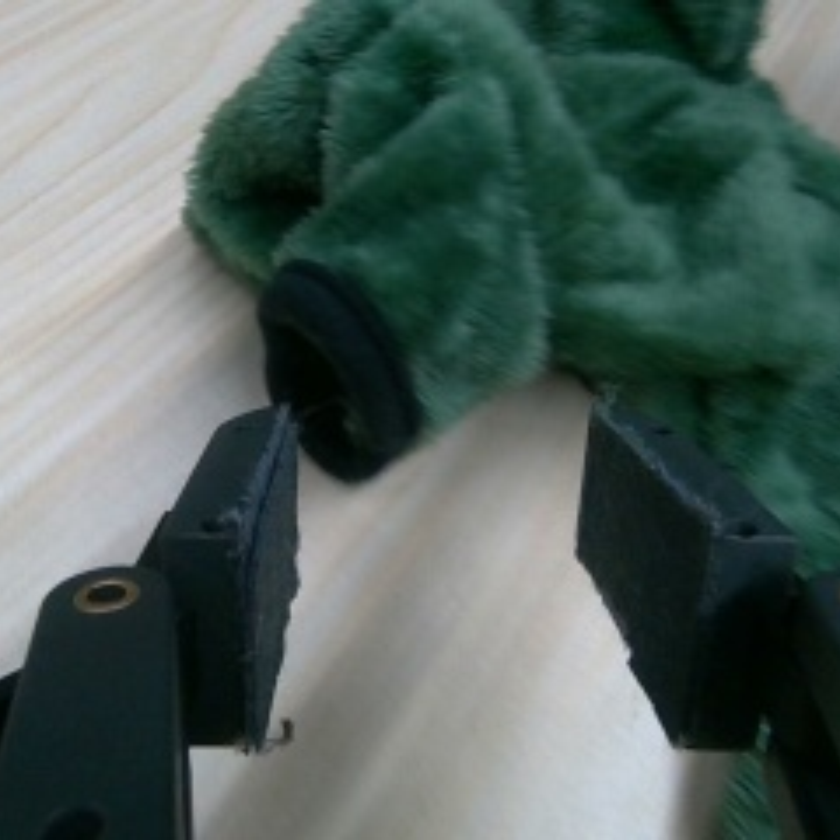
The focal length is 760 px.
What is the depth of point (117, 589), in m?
0.070
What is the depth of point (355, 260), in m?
0.135
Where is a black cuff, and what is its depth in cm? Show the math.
Location: (334, 369)
Opposite edges: (275, 279), (393, 456)
Apparent size = sqrt((393 - 275)**2 + (456 - 279)**2) = 213 px
True size ~ 3.9 cm
Distance = focal length * true size / apparent size = 760 * 3.9 / 213 = 13.9 cm
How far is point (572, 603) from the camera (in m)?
0.153
